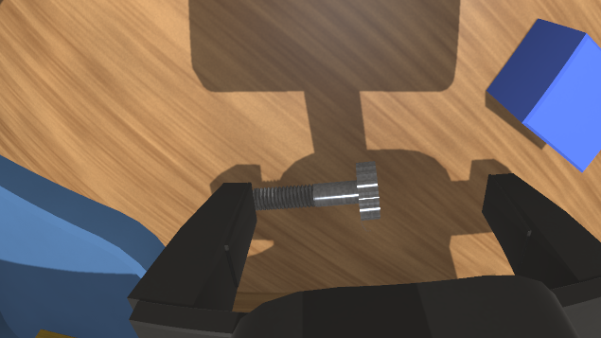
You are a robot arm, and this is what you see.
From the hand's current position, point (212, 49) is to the left.
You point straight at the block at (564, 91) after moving 4.9 cm right and 3.9 cm up.
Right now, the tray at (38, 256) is 18.8 cm from the gripper tips.
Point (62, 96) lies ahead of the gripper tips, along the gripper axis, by 2.1 cm.
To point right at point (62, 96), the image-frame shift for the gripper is up.
